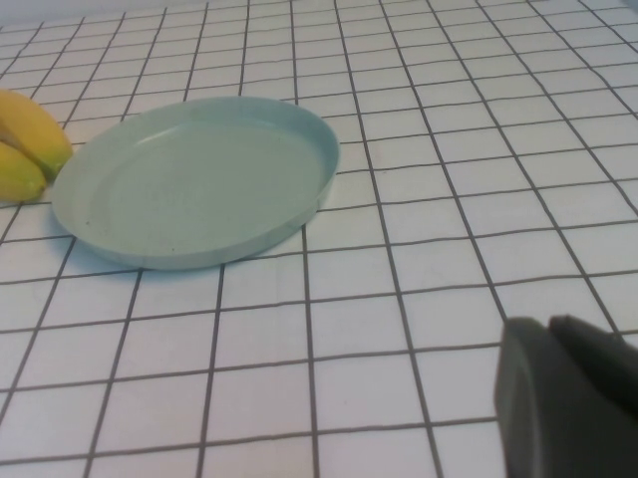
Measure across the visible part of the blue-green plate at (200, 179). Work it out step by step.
Physical span ≈ 19.5 cm
Edge pixels: (53, 211), (339, 157)
Span in pixels = √((339 - 53)² + (211 - 157)²) = 291 px
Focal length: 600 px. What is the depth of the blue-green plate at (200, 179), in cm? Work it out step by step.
Distance from the camera = focal length · physical span / span in pixels = 600 · 19.5 / 291 = 40.2 cm
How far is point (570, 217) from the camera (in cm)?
37.9
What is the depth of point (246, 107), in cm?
50.6
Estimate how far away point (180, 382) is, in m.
0.304
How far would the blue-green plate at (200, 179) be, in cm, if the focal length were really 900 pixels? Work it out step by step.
Distance from the camera = focal length · physical span / span in pixels = 900 · 19.5 / 291 = 60.3 cm
